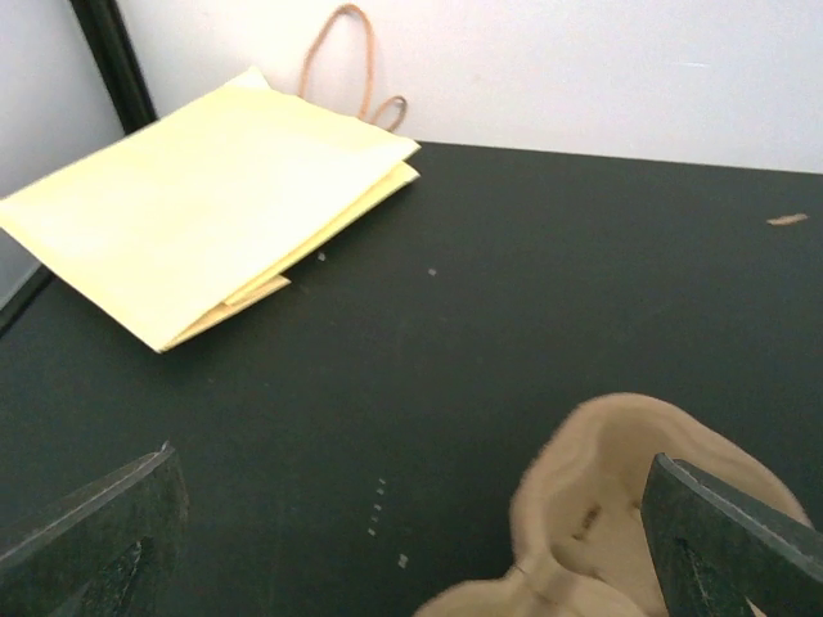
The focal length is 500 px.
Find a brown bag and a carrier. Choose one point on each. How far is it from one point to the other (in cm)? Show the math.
Brown bag: at (207, 219), depth ≈ 36.3 cm
Carrier: at (620, 453), depth ≈ 23.2 cm
Difference in the image plane ≈ 27.9 cm
Depth difference = 36.3 - 23.2 = 13.1 cm
Distance = sqrt(difference in the image plane^2 + depth difference^2) = sqrt(27.9^2 + 13.1^2) = 30.8 cm
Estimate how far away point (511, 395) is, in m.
0.304
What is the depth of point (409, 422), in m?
0.289
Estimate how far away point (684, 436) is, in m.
0.224
